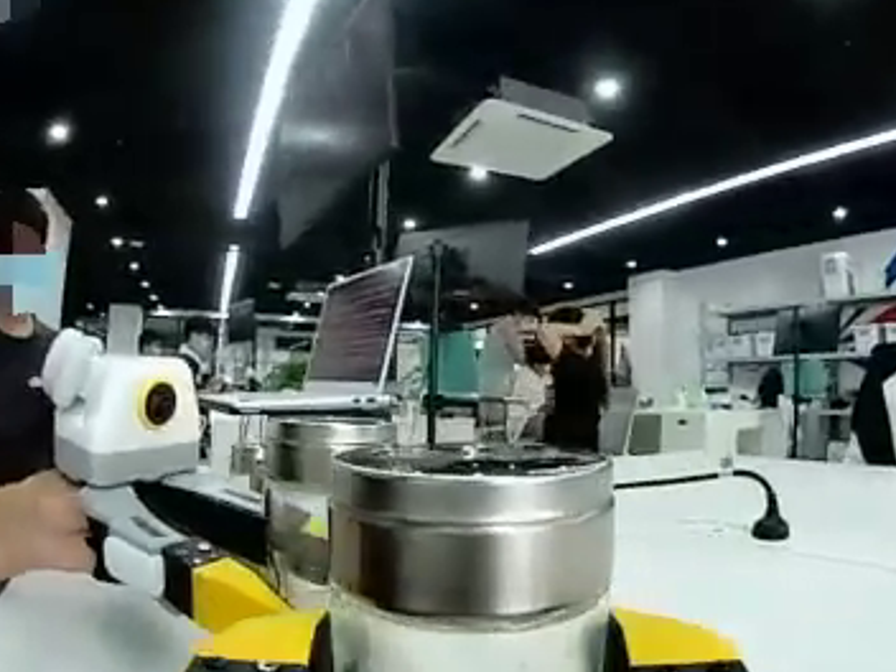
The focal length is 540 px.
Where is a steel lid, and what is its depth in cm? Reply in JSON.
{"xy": [441, 528], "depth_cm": 8.0}
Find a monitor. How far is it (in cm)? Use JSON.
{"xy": [362, 304], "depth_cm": 99.0}
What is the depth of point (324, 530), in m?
0.18
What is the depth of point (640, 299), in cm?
552.0
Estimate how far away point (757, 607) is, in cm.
28.3
